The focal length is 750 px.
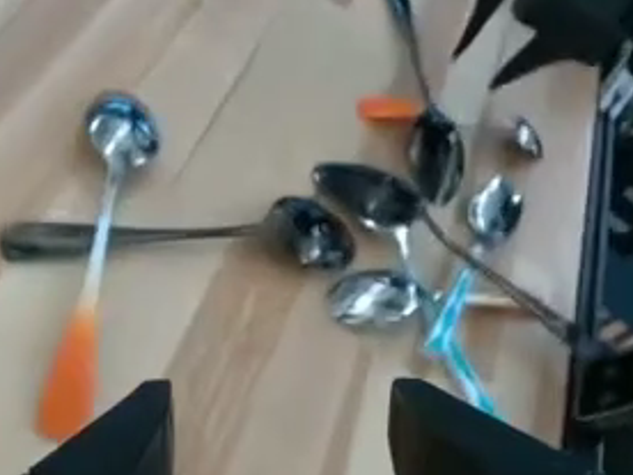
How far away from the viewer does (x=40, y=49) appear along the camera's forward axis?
0.395 meters

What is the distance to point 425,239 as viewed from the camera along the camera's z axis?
482 millimetres

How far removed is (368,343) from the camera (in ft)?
1.363

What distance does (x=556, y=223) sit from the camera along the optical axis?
56.5cm

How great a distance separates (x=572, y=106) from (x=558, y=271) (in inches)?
7.45

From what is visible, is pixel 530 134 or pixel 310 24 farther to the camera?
pixel 530 134

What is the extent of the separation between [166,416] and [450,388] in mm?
358

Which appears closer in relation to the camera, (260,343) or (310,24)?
(260,343)

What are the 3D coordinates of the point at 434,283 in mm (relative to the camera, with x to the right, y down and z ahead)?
(70, 29, 466)

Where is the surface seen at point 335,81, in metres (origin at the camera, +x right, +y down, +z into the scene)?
(0.011, -0.104, 0.514)

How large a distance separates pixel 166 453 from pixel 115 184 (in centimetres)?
30.1

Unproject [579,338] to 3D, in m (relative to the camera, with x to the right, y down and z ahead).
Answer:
(0.166, 0.066, 0.498)

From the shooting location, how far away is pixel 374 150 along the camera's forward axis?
500 mm

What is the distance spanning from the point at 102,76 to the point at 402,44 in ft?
0.828

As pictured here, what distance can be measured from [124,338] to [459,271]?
227 millimetres

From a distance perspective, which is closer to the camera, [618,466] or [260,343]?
[260,343]

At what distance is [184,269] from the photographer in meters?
0.375

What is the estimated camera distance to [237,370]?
0.362 m

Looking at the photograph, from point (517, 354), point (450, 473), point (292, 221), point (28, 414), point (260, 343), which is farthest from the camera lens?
point (517, 354)

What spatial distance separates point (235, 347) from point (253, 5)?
252mm

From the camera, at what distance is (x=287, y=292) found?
403mm

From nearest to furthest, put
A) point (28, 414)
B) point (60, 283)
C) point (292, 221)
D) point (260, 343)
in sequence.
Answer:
point (28, 414)
point (60, 283)
point (260, 343)
point (292, 221)

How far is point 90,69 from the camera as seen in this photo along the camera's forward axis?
0.407 m
